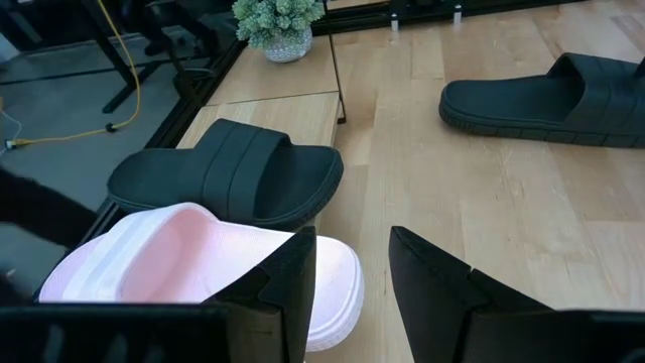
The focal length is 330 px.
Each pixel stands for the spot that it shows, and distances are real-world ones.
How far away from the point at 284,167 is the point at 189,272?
0.374ft

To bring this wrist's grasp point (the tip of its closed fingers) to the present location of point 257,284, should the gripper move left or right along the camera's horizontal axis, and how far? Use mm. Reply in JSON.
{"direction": "left", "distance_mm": 24}

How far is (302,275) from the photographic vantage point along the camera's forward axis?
0.072m

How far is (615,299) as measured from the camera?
0.235 meters

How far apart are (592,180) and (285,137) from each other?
29.0 centimetres

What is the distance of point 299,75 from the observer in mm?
557

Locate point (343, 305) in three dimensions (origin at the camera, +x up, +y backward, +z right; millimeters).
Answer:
(-73, -199, 11)

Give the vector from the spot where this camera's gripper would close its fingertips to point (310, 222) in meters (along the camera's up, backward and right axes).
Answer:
(-0.012, -0.168, -0.022)

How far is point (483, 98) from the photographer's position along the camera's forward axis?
0.361 meters

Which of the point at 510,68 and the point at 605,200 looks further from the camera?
the point at 510,68

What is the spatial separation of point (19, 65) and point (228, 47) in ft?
15.182

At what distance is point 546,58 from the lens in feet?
1.458

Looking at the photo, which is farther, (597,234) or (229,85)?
(229,85)

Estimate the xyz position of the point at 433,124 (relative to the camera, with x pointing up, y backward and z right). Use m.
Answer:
(0.075, -0.402, 0.134)

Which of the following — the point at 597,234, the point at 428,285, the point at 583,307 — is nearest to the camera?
the point at 428,285

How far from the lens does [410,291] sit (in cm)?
8.5

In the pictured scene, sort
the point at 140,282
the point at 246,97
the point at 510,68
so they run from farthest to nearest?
1. the point at 246,97
2. the point at 510,68
3. the point at 140,282

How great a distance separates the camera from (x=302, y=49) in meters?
0.574

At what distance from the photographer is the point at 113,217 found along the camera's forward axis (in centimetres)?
37.8

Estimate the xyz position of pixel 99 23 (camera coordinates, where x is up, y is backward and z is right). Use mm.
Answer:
(1316, -2632, -1842)

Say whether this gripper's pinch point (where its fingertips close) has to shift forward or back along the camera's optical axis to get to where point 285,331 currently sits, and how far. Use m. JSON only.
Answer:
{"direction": "back", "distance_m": 0.050}

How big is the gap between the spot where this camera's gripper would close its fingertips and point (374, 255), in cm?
19.8

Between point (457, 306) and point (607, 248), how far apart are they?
284 mm

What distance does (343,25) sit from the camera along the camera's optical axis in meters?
0.636

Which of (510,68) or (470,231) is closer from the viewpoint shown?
(470,231)

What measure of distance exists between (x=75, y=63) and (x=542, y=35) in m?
4.240

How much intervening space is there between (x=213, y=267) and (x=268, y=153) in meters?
0.100
